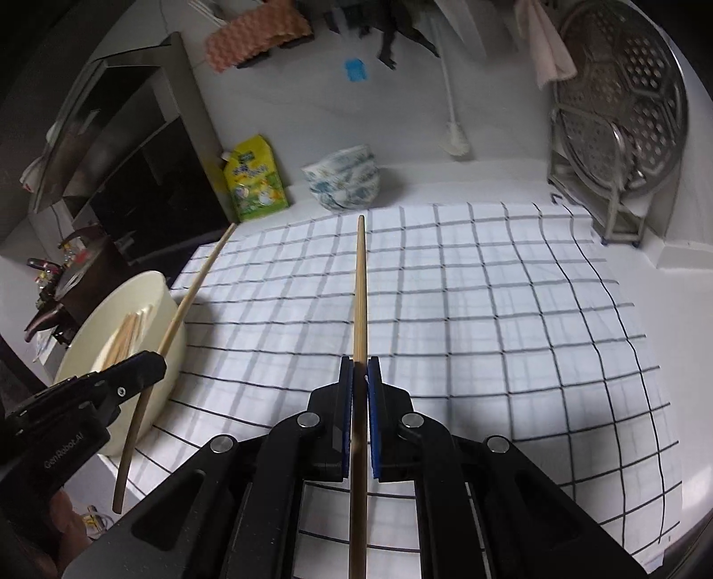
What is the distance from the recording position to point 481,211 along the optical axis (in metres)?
0.31

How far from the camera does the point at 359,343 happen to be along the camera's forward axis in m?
0.13

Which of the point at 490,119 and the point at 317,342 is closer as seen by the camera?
the point at 317,342

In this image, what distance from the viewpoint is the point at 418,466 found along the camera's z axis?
65mm

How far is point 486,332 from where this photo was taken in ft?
0.72

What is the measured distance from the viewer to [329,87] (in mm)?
372

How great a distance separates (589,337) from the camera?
7.02 inches

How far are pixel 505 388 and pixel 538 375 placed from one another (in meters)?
0.03

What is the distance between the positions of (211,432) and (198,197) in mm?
499

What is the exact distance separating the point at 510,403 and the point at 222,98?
2.208ft

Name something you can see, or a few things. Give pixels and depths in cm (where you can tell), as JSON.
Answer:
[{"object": "steamer rack", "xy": [619, 147]}, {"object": "checked cloth", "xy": [490, 311], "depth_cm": 23.3}, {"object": "table", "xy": [695, 311]}]

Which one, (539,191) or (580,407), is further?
(539,191)

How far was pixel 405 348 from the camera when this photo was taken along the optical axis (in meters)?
0.23

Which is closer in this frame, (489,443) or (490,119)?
(489,443)

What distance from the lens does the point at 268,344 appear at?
0.893 feet

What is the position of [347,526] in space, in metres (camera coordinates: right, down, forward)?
(-0.007, 0.146, 0.135)

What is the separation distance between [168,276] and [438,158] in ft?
1.97

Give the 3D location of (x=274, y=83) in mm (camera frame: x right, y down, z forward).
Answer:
(-157, -413, 373)
